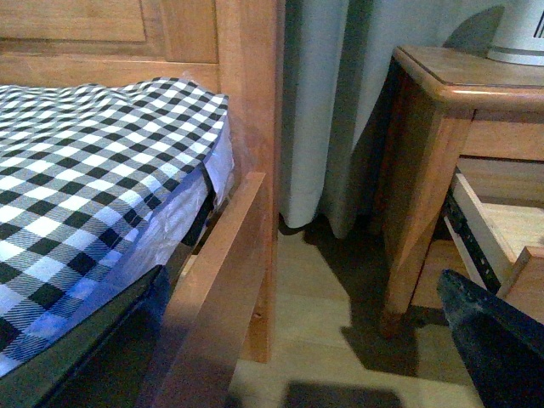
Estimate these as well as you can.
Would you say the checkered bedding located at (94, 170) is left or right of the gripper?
Hmm, left.
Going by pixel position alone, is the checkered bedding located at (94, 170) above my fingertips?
Yes.
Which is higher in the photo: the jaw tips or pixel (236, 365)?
The jaw tips are higher in the photo.
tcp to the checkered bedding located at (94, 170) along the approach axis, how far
4 inches.
